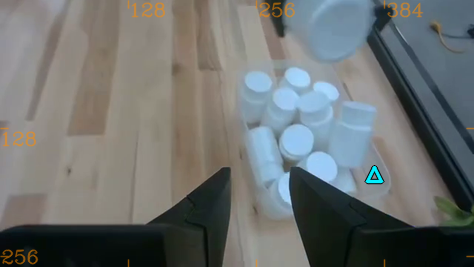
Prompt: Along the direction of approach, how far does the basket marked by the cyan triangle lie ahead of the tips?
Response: 213 mm in the pointing direction.

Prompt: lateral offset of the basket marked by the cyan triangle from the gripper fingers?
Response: Just about 189 mm right.

